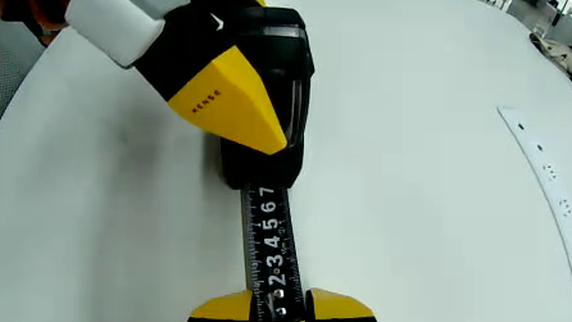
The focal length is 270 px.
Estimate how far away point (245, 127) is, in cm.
9.9
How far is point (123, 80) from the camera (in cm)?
21.2
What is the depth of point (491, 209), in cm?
15.9
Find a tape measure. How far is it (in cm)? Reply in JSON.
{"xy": [272, 266], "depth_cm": 11.8}
